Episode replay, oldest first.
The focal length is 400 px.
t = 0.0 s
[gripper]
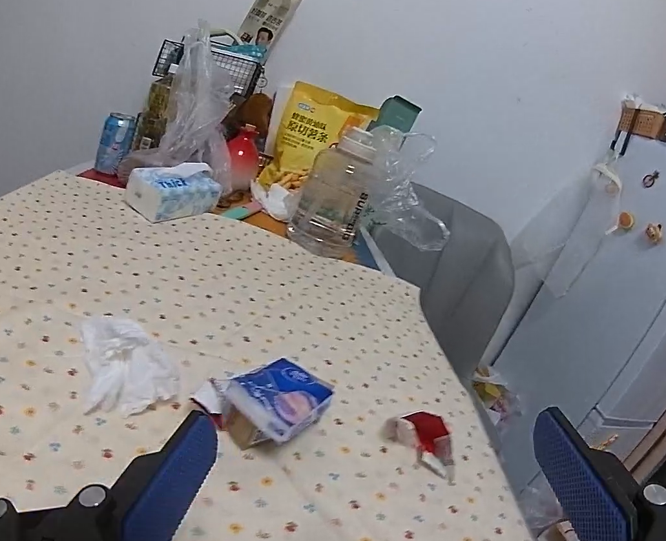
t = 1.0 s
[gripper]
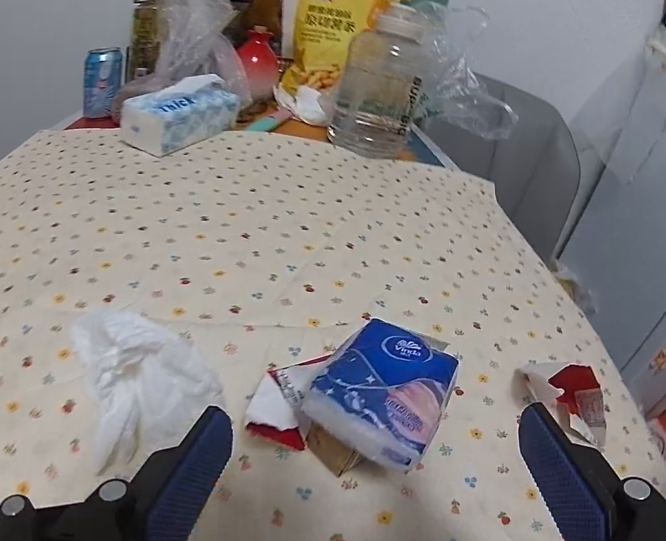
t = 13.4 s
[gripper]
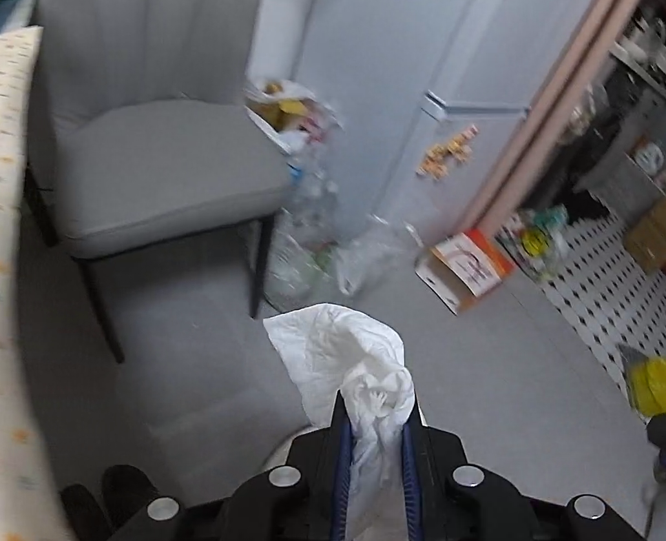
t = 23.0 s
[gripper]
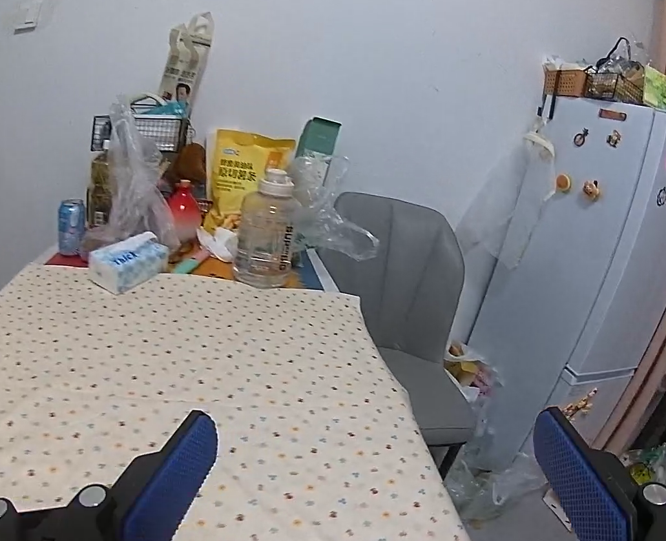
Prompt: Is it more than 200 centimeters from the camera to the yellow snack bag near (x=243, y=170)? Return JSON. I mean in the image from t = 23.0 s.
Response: {"estimate": false}

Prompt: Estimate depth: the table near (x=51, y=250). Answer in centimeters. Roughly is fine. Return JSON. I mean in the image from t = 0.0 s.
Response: {"estimate_cm": 38}

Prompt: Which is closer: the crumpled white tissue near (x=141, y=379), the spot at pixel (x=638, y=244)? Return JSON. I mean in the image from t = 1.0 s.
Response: {"estimate": "crumpled white tissue near (x=141, y=379)"}

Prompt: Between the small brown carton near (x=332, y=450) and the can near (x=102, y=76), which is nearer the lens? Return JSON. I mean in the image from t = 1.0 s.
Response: {"estimate": "small brown carton"}

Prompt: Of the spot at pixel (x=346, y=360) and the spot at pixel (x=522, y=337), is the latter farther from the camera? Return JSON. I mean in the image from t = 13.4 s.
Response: {"estimate": true}

